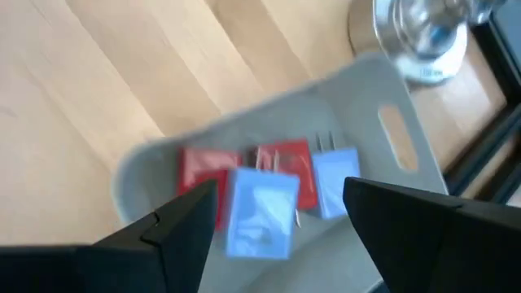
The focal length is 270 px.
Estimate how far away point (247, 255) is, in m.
0.165
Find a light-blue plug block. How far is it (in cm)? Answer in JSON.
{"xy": [263, 192], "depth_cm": 17.2}
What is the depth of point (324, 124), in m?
0.254
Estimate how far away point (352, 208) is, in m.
0.099
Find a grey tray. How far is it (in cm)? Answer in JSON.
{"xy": [335, 105], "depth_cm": 25.5}
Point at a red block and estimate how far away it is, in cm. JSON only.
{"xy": [294, 163], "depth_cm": 20.9}
